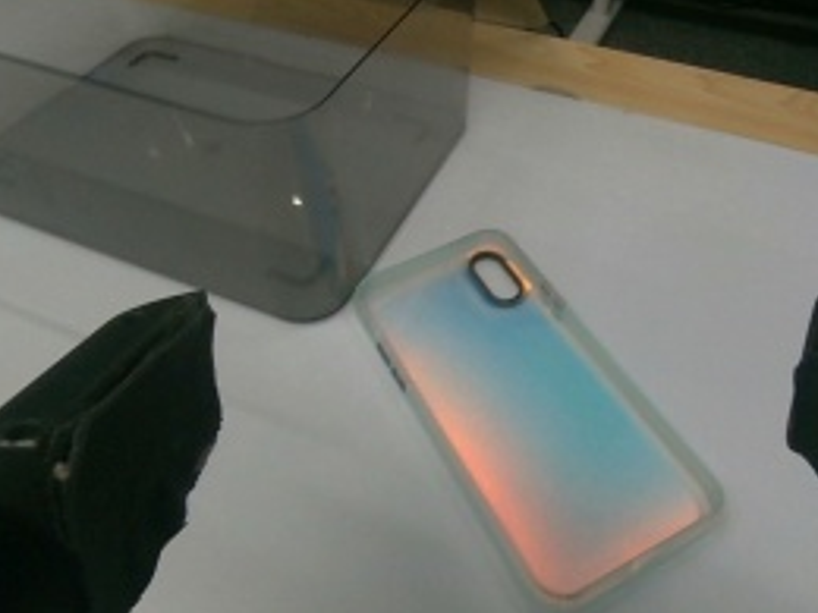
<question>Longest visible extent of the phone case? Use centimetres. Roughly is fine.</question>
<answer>15 centimetres.</answer>
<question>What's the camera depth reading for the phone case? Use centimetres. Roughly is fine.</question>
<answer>25 centimetres.</answer>
